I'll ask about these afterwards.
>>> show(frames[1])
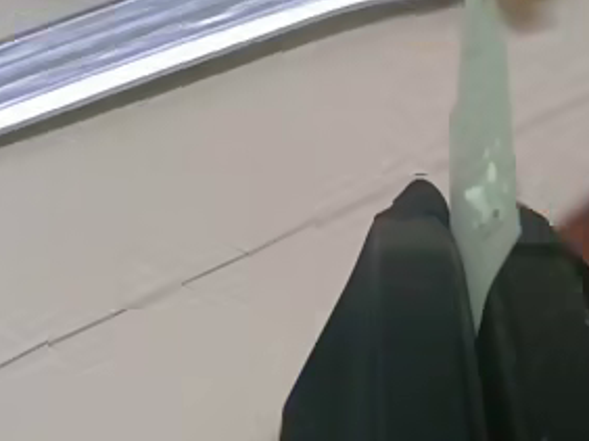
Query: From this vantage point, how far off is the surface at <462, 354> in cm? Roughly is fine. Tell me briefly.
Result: The surface at <462, 354> sits about 6 cm away.
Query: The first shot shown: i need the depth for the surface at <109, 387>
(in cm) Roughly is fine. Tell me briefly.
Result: The depth is 27 cm.
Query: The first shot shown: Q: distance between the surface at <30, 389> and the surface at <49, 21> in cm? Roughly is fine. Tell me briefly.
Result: About 20 cm.
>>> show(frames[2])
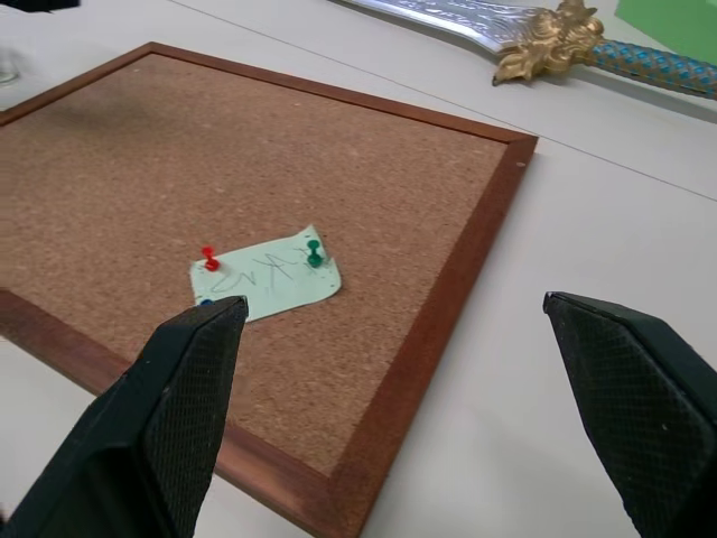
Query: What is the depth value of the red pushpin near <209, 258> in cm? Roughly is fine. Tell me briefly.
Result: Roughly 24 cm from the viewpoint.
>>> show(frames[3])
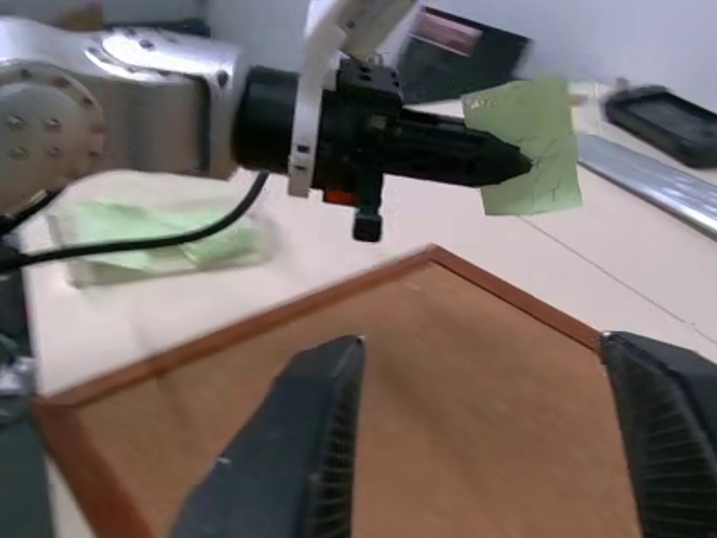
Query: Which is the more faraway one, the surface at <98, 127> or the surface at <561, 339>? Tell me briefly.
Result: The surface at <561, 339> is farther.
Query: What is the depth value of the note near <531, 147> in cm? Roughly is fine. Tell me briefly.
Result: That's 33 cm.
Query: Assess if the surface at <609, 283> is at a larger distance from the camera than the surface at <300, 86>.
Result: Yes.
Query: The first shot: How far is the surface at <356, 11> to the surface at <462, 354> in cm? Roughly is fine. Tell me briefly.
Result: 35 cm or so.
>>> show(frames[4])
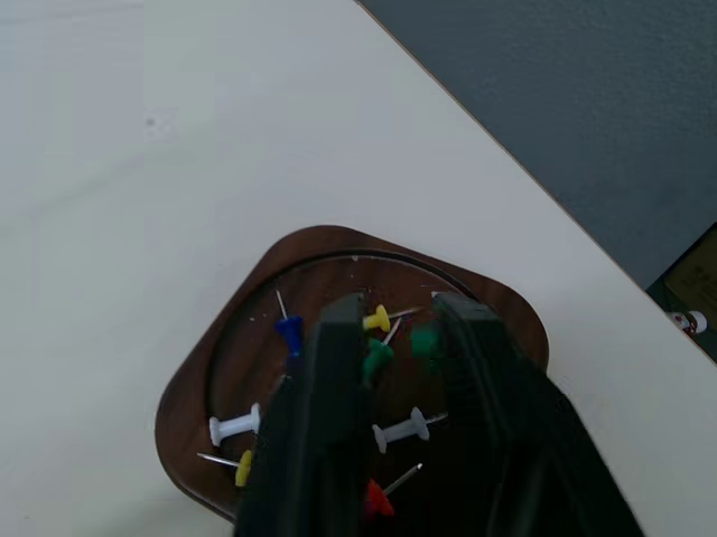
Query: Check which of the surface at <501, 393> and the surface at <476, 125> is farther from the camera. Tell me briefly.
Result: the surface at <476, 125>
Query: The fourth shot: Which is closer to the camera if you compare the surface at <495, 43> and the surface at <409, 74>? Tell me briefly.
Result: The surface at <409, 74> is closest.
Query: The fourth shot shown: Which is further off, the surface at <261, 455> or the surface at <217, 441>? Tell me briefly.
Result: It would be the surface at <217, 441>.
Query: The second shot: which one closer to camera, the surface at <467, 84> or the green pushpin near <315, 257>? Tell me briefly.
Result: The green pushpin near <315, 257> is nearer.
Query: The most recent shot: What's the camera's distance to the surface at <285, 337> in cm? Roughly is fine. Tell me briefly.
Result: It's 14 cm away.
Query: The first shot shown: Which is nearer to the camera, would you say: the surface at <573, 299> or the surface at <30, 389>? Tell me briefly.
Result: The surface at <573, 299> is closer.
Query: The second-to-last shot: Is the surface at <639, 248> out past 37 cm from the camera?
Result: Yes.
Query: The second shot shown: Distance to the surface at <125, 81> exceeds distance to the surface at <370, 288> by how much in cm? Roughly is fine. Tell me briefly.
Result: Just about 17 cm.
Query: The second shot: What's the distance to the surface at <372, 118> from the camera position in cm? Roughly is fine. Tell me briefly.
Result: Somewhere near 35 cm.
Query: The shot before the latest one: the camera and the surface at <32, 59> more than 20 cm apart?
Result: Yes.
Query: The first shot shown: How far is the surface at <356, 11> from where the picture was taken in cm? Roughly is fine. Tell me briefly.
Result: It's about 39 cm away.
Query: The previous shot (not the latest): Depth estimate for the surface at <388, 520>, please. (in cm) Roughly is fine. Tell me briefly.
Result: 28 cm, roughly.
